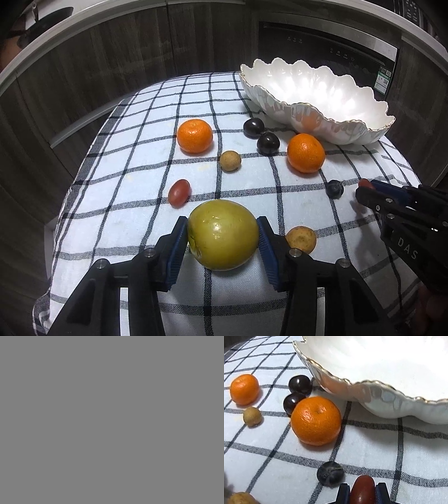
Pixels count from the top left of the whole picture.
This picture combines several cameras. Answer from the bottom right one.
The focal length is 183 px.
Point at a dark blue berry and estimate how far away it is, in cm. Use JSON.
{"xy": [330, 474], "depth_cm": 14.0}
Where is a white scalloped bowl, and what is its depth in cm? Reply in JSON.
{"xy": [419, 405], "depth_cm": 13.0}
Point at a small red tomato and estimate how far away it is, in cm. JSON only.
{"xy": [362, 500], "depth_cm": 11.2}
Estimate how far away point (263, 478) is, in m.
0.15
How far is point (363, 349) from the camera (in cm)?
28.4
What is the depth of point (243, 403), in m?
0.20
